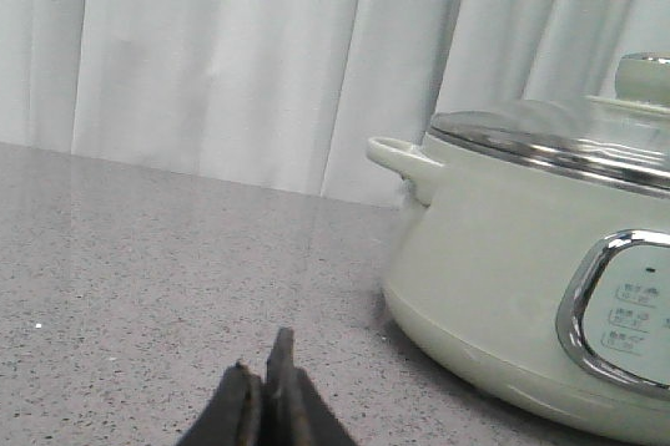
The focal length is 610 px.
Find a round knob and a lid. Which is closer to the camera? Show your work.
Round knob: at (643, 74), depth ≈ 34.3 cm
Lid: at (583, 152), depth ≈ 28.6 cm
Depths: 28.6 < 34.3
Closer to the camera: lid
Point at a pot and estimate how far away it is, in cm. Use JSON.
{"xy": [527, 277], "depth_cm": 29.7}
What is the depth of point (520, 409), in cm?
33.8
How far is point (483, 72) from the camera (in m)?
0.721
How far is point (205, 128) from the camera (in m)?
0.760
